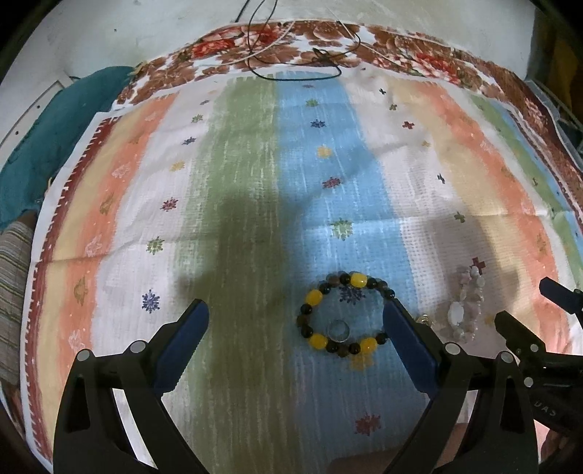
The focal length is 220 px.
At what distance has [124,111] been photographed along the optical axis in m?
0.384

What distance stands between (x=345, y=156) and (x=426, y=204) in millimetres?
110

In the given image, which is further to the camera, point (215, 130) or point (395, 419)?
point (215, 130)

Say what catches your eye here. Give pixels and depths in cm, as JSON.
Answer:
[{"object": "striped cloth", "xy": [247, 204], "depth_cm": 22.5}]

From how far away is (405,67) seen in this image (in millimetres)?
413

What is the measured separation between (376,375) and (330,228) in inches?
5.41

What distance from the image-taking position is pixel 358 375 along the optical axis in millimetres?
149

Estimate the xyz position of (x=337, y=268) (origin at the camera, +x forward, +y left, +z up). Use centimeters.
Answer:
(19.0, -3.6, -2.4)

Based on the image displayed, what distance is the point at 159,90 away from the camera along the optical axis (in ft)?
1.302

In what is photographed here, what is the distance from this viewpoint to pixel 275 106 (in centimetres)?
31.0

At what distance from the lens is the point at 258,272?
7.57 inches

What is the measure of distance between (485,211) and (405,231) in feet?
0.447

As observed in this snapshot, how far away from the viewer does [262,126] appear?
28.5 cm

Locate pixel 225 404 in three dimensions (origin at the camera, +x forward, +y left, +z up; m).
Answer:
(0.137, 0.055, -0.130)

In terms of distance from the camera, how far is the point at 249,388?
0.144 metres

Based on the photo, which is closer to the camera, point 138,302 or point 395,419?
point 395,419

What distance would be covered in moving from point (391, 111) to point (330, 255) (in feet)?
0.914

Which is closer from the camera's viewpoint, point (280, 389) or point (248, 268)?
point (280, 389)
